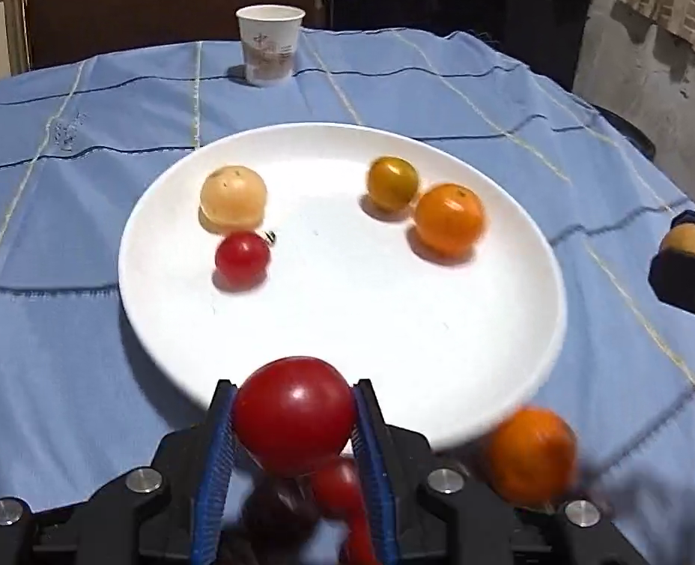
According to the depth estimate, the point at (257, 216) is 284 millimeters from the camera.
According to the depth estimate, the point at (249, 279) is 247 millimeters from the camera.
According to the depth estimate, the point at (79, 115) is 394 millimeters from the camera.
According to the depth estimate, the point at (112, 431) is 192 millimeters from the camera.
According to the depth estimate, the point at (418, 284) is 278 millimeters from the camera.
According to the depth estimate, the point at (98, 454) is 182 millimeters from the camera.
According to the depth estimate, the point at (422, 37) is 652 millimeters from the camera.
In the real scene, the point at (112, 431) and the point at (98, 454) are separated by 14 millimeters, point to point.
